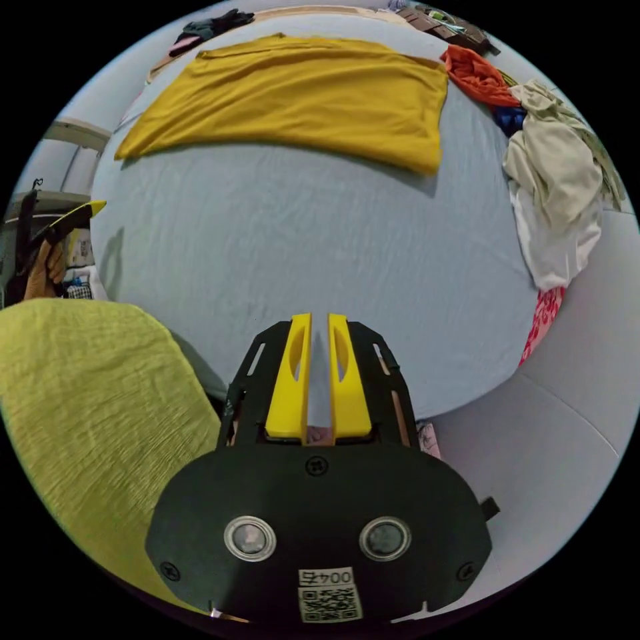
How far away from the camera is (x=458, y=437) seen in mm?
174

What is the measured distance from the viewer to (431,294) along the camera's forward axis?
16.9 centimetres

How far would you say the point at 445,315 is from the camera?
17.1cm

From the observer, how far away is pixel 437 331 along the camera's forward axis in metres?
0.175

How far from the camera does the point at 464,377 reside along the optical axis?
182 mm

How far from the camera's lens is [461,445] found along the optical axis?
0.180 metres

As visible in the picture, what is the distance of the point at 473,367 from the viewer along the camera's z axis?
0.180 meters

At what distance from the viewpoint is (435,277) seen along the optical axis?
166 millimetres
